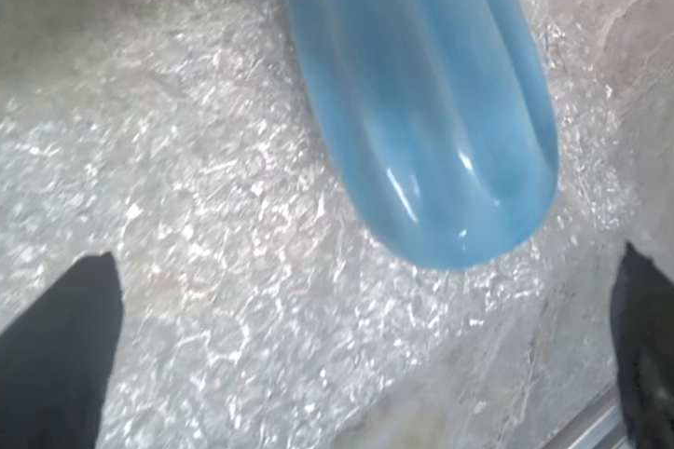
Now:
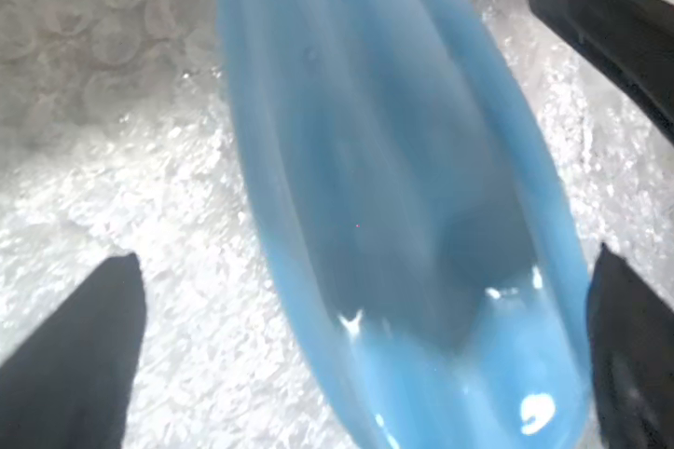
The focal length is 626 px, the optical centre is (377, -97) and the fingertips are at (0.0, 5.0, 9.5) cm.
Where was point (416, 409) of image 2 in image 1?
[423, 182]
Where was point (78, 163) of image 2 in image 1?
[158, 23]
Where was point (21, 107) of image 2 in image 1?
out of view
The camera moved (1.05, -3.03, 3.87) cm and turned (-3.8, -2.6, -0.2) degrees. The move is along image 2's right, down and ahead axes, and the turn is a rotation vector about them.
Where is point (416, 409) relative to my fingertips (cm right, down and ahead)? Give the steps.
Match in image 1: (423, 182)
Lens distortion: small
Without the rotation = (423, 182) rotated by (3.8, 2.6, 0.2) degrees = (449, 135)
Disparity in y = 135 - 409 = -274 px
Pixels from centre = 135 - (-97) = 232 px
Depth = (focal length * move down - pixels from centre * move ahead) / disparity = (626 * (-3.03) - 232 * 3.87) / (-274) = (-1896.78 - 897.84) / (-274) = -2794.62 / (-274) = 10.2 cm
Right of the camera ~ 0.7 cm
Down from the camera ~ 7.7 cm
From the fingertips = (right, down, depth) - fingertips = (0.7, 7.7, 10.2) - (0.0, 5.0, 9.5) = (0.7, 2.7, 0.7) cm
Is that point where the fingertips would close? no
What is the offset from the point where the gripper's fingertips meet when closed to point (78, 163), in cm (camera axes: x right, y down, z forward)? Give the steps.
Match in image 1: (158, 23)
Lens distortion: small
Without the rotation = (158, 23) rotated by (3.8, 2.6, 0.2) degrees = (191, -22)
Disparity in y = -22 - 163 = -185 px
Pixels from centre = -22 - (-97) = 75 px
Depth = (focal length * move down - pixels from centre * move ahead) / disparity = (626 * (-3.03) - 75 * 3.87) / (-185) = (-1896.78 - 290.25) / (-185) = -2187.03 / (-185) = 11.8 cm
Right of the camera ~ -5.6 cm
Down from the camera ~ 4.6 cm
From the fingertips = (right, down, depth) - fingertips = (-5.6, 4.6, 11.8) - (0.0, 5.0, 9.5) = (-5.6, -0.4, 2.3) cm
Is that point where the fingertips would close? no
